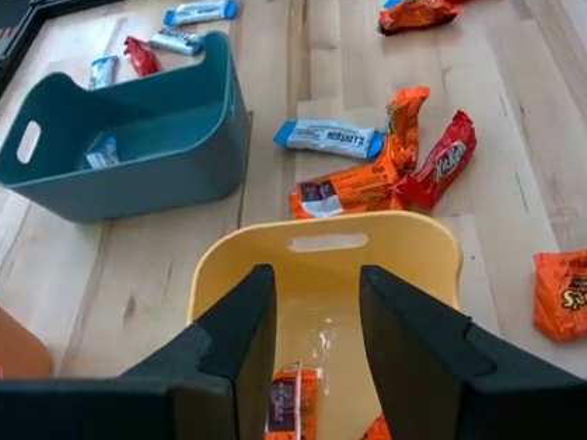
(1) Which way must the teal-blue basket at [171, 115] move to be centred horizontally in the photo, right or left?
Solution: right
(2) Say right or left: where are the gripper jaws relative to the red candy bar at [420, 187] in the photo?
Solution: left
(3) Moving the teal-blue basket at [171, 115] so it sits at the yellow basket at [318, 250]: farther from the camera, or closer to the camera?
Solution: closer
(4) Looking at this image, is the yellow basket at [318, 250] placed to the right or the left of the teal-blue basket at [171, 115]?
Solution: right
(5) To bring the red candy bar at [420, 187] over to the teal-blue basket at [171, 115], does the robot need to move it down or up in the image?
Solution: up
